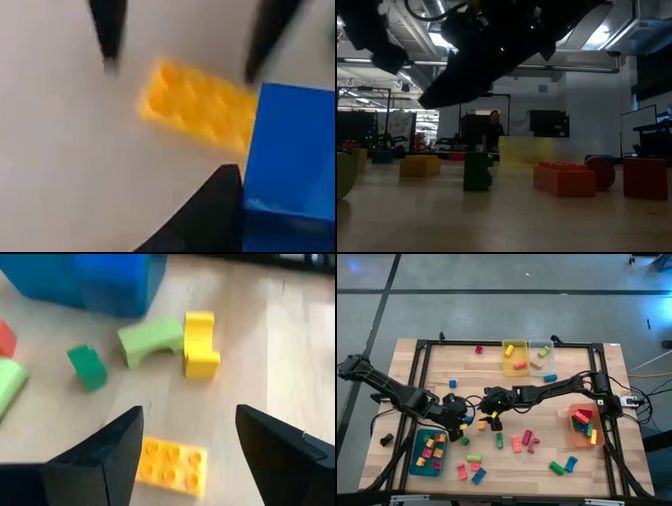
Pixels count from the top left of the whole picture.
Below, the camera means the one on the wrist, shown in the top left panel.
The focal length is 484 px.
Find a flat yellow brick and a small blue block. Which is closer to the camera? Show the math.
Flat yellow brick: at (195, 101), depth: about 24.3 cm
Small blue block: at (298, 176), depth: about 9.8 cm
Depths: 9.8 < 24.3
Closer: small blue block
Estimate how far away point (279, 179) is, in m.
0.097
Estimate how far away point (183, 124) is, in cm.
23.9
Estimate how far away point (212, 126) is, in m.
0.240
